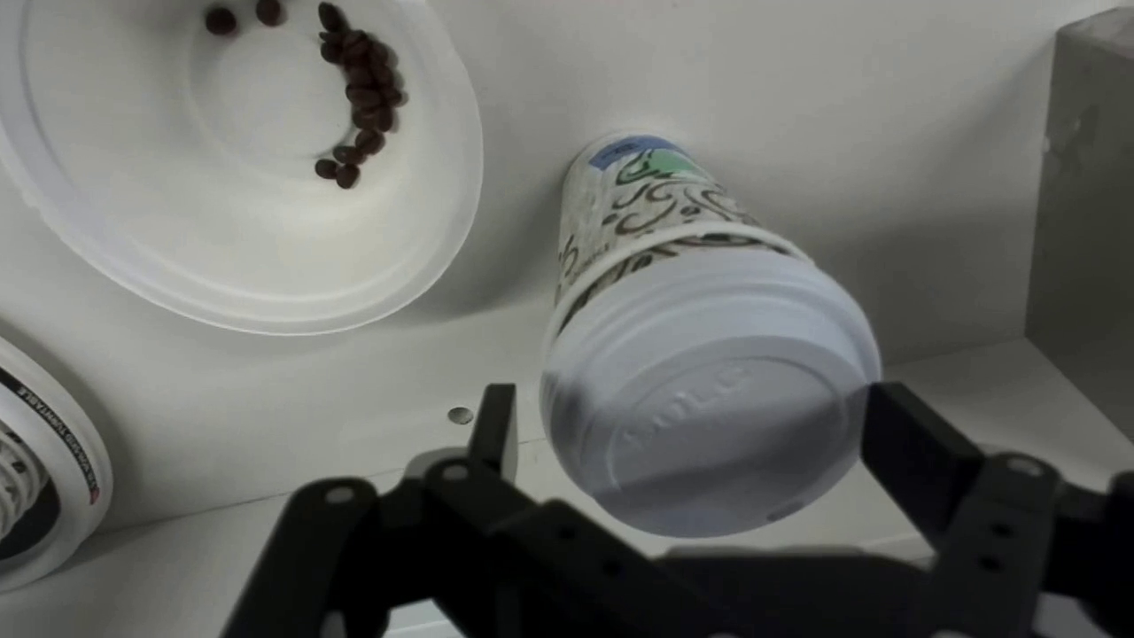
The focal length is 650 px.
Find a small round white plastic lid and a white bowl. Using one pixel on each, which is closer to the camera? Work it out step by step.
Small round white plastic lid: pixel (714, 366), depth ≈ 14.5 cm
White bowl: pixel (171, 122), depth ≈ 24.8 cm
Compare the depths: 14.5 < 24.8
Closer to the camera: small round white plastic lid
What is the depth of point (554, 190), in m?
0.282
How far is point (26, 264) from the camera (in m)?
0.292
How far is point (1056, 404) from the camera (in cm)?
31.6
